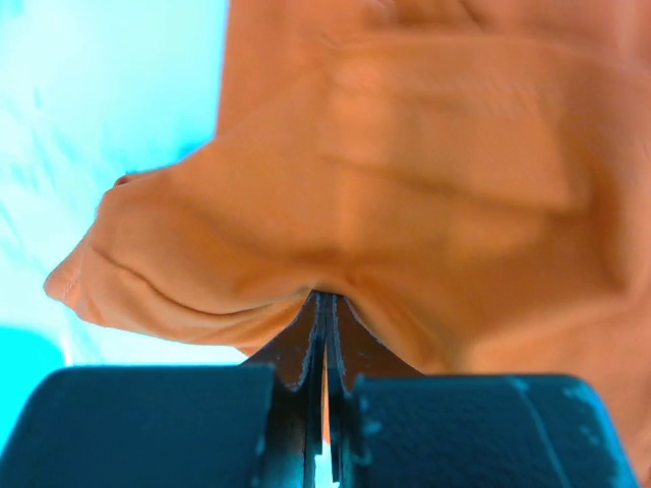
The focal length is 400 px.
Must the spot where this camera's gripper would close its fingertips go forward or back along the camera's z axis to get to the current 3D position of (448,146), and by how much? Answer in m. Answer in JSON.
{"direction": "back", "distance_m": 0.018}

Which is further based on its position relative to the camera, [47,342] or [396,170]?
[47,342]

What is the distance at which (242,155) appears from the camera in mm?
152

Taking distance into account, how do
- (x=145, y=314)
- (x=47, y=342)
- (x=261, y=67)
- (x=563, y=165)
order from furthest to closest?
(x=47, y=342) → (x=145, y=314) → (x=261, y=67) → (x=563, y=165)

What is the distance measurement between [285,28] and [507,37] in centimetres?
7.3

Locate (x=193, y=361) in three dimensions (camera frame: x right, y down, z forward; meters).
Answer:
(-0.074, 0.062, 0.213)

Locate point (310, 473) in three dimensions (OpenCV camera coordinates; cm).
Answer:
(-0.4, 4.1, 7.1)

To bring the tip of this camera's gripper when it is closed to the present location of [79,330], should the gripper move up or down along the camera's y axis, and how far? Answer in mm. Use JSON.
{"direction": "down", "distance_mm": 33}

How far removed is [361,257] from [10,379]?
0.294 meters

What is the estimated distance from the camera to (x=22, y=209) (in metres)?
0.215

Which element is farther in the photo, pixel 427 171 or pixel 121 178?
pixel 121 178

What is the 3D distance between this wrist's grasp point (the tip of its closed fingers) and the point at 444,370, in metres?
0.053

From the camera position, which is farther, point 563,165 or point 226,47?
point 226,47

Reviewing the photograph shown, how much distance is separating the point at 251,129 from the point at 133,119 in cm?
6.0

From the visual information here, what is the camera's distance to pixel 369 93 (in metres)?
0.134

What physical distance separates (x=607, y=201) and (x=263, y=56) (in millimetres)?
124

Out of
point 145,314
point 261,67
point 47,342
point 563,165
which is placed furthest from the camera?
point 47,342

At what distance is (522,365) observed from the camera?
14.8 centimetres

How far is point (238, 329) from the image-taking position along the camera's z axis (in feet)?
0.541

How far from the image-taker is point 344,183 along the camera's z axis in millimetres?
146

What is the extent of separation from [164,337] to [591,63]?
0.603 feet

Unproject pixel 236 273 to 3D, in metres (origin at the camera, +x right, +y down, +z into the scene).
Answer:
(-0.037, 0.011, 0.154)

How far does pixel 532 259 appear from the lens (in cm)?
13.4

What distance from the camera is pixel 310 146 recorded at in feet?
0.477

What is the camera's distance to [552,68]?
0.381 feet

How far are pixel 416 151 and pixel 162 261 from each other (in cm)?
10.6

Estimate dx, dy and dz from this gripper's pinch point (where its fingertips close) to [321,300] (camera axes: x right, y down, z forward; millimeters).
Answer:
(-1, -2, -26)
